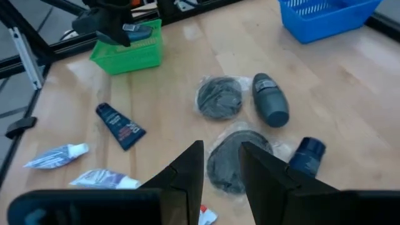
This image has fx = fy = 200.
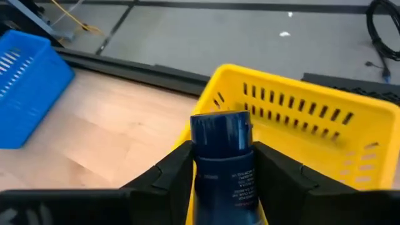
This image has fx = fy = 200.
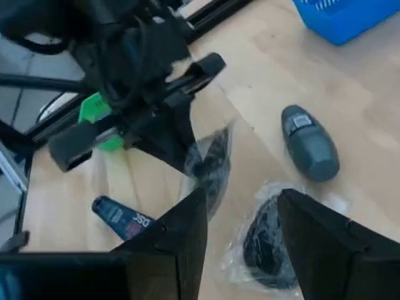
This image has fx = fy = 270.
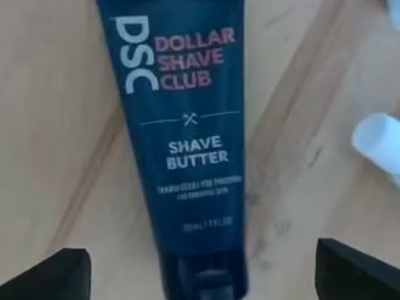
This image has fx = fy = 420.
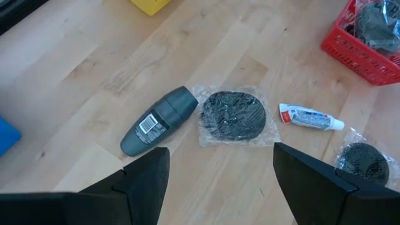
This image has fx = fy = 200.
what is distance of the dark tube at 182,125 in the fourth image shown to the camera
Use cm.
I'd estimate 12.6 cm.
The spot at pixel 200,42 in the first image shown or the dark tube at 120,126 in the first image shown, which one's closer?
It's the dark tube at 120,126 in the first image shown.
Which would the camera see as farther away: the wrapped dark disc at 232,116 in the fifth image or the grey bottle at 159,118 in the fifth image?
I think the wrapped dark disc.
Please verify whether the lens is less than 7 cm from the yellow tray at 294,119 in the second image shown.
no
